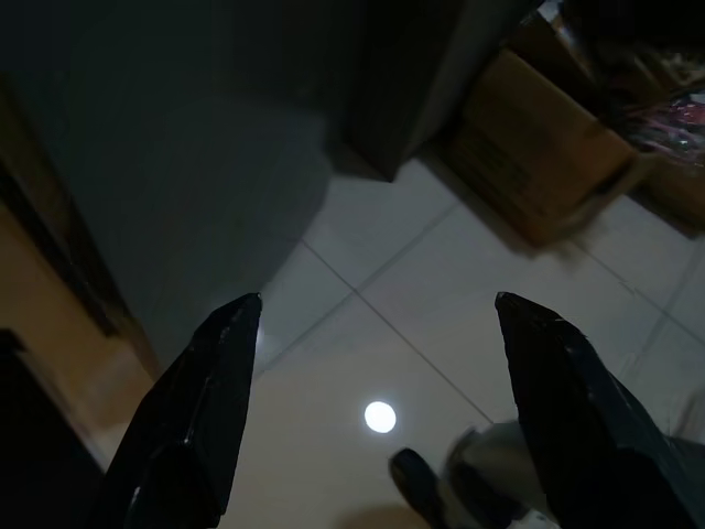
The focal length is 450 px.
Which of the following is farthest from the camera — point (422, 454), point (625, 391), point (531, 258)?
point (531, 258)

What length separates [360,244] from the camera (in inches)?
37.65

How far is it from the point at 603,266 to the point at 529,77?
0.48 metres

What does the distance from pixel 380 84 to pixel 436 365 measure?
55.4 cm

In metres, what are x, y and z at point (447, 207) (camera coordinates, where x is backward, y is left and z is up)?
(-1.072, -0.211, 0.125)

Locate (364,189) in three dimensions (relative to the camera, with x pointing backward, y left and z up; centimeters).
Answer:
(-103.7, -0.9, 16.5)

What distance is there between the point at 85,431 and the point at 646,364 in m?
1.08

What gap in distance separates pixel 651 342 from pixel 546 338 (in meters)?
1.05

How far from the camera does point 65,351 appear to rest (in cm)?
83.2

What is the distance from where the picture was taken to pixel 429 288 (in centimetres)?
93.1

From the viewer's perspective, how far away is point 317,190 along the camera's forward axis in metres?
0.90

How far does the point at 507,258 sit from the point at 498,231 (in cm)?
7.8

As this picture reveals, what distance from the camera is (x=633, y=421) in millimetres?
69

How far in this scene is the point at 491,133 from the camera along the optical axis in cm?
93.9

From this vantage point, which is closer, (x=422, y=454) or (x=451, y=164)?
(x=422, y=454)

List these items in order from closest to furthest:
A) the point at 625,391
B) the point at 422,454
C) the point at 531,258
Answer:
1. the point at 625,391
2. the point at 422,454
3. the point at 531,258

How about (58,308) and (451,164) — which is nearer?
(58,308)

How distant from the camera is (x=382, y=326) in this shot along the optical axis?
886mm

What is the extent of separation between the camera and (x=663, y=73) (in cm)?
83.6

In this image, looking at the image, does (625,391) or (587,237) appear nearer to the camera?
(625,391)

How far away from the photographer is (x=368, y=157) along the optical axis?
0.99 m

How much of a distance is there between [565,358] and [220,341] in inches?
2.49

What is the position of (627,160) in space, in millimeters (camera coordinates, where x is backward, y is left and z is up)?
(-835, -505, 187)
